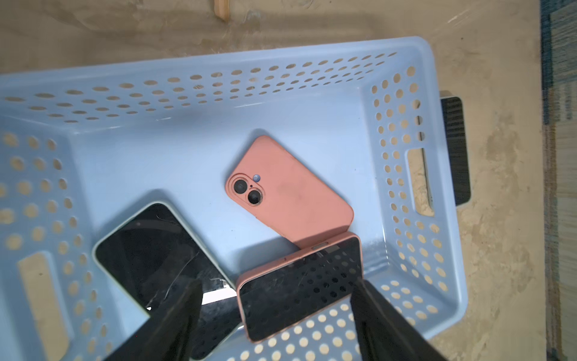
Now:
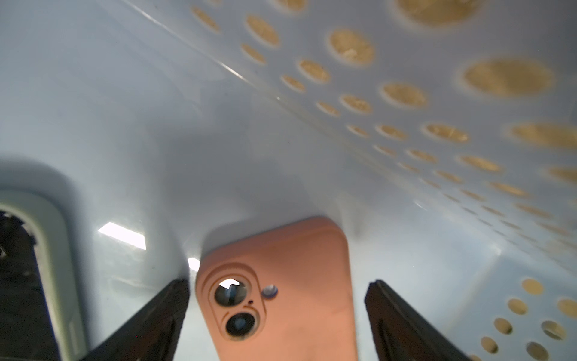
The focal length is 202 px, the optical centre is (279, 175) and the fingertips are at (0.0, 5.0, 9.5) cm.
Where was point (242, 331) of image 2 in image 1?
[257, 199]
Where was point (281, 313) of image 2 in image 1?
[268, 183]
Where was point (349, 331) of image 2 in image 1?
[307, 171]
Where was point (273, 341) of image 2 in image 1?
[275, 196]
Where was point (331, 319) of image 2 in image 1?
[293, 171]
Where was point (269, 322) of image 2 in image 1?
[266, 190]
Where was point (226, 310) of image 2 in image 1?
[244, 194]
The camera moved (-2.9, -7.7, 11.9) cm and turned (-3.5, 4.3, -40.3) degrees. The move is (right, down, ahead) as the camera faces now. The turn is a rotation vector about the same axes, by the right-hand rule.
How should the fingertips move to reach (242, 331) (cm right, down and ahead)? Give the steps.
Same point in image 1: (257, 199)
Lens distortion: small
With the camera's turn undone = (257, 199) rotated by (3.5, -4.3, 40.3) degrees = (237, 163)
Parallax in y = 163 - 331 = -168 px
Pixels from centre = 163 - 175 = -12 px
Depth = (focal length × move down - pixels from centre × move ahead) / parallax = (202 × (-7.7) - (-12) × 11.9) / (-168) = (-1555.4 - (-142.8)) / (-168) = -1412.6 / (-168) = 8.4 cm
Right of the camera ≈ -1.5 cm
Down from the camera ≈ 6.1 cm
Offset = (right, down, depth) - fingertips = (-1.5, 6.1, 8.4) - (0.0, 5.0, 9.5) = (-1.5, 1.1, -1.1) cm
Between the fingers? yes
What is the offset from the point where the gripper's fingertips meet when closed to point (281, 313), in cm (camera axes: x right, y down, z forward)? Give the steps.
Same point in image 1: (268, 183)
Lens distortion: small
With the camera's turn undone = (268, 183) rotated by (3.5, -4.3, 40.3) degrees = (256, 157)
Parallax in y = 157 - 313 = -156 px
Pixels from centre = 157 - 175 = -18 px
Depth = (focal length × move down - pixels from centre × move ahead) / parallax = (202 × (-7.7) - (-18) × 11.9) / (-156) = (-1555.4 - (-214.2)) / (-156) = -1341.2 / (-156) = 8.6 cm
Right of the camera ≈ 0.1 cm
Down from the camera ≈ 5.6 cm
Offset = (right, down, depth) - fingertips = (0.1, 5.6, 8.6) - (0.0, 5.0, 9.5) = (0.1, 0.6, -0.9) cm
Between the fingers? yes
